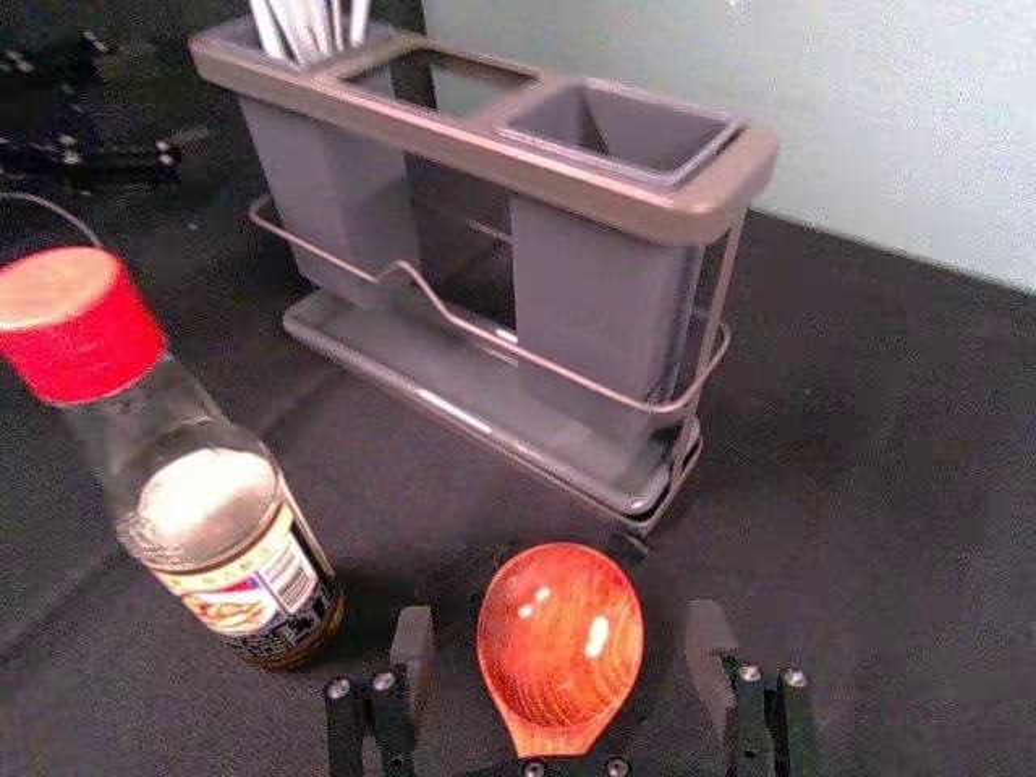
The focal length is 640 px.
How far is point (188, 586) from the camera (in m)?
0.189
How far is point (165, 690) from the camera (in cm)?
24.5
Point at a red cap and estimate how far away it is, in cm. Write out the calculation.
Location: (81, 335)
Endpoints: (29, 256), (112, 394)
Size in pixels = √((112 − 29)² + (394 − 256)²) = 161 px
Actual size ≈ 3.6 cm
Depth = focal length × actual size ÷ size in pixels = 640 × 3.6 ÷ 161 = 14.3 cm
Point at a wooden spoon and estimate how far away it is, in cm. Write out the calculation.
Location: (559, 619)
Endpoints: (478, 651), (641, 651)
Size in pixels = 641 − 478 = 163 px
Actual size ≈ 5.9 cm
Depth = focal length × actual size ÷ size in pixels = 640 × 5.9 ÷ 163 = 23.2 cm
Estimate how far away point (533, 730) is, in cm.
21.7
